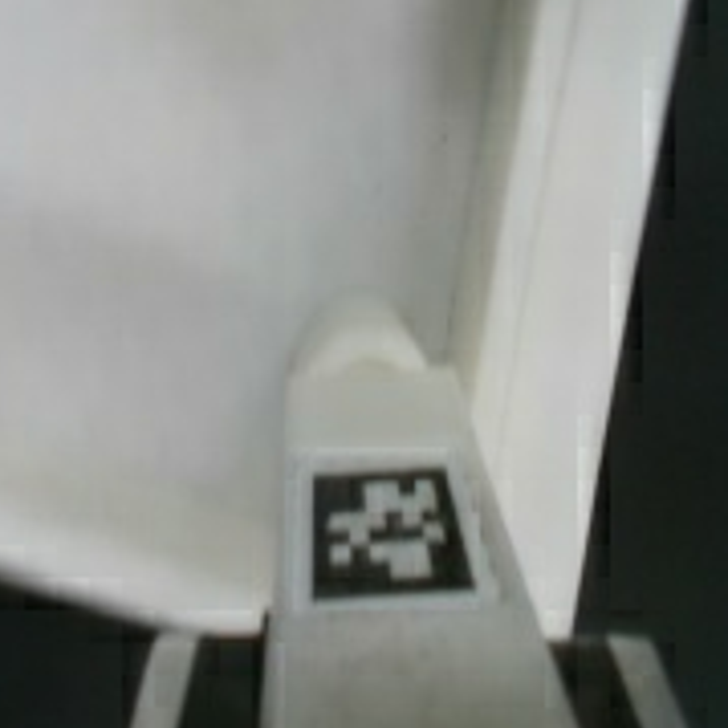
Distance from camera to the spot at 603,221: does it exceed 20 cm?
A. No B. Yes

A

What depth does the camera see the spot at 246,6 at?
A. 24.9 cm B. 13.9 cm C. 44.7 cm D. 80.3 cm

B

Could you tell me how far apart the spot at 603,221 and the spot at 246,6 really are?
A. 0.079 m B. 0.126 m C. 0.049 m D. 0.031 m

A

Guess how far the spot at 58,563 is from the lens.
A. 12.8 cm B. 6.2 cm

A

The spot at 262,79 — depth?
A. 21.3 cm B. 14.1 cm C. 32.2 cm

B

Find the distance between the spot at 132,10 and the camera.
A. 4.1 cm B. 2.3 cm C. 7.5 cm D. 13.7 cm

D

